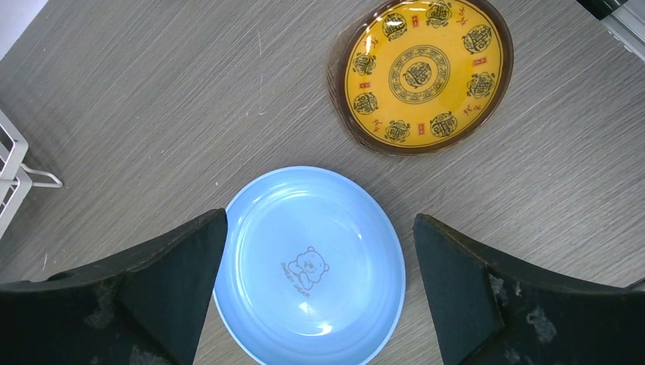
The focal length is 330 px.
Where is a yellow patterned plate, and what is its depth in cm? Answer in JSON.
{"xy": [422, 72], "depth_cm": 29.5}
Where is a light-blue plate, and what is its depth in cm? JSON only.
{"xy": [312, 266], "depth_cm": 33.2}
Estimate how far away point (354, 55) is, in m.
0.323
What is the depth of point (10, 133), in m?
0.390
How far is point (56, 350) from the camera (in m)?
0.059
